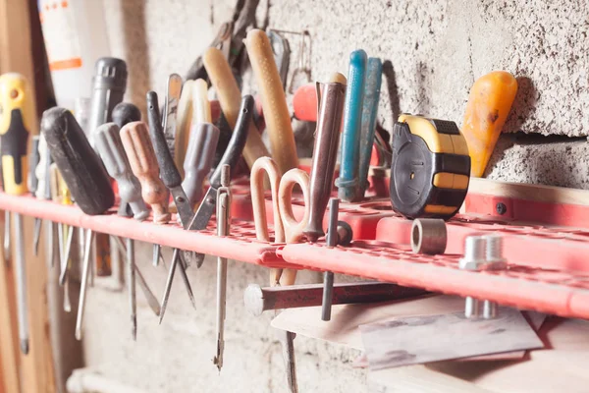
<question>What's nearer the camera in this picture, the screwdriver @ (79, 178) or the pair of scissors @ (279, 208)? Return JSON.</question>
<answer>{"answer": "pair of scissors"}</answer>
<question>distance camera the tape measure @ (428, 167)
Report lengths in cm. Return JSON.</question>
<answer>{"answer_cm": 71}</answer>
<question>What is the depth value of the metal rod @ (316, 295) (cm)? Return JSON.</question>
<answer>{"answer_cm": 75}</answer>
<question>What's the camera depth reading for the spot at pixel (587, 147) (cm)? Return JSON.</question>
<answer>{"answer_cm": 78}</answer>
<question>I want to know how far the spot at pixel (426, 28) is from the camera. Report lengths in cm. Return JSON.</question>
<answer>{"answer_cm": 87}</answer>
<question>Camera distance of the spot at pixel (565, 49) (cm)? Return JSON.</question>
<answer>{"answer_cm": 78}</answer>
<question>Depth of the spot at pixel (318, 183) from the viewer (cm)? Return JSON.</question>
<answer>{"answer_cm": 73}</answer>
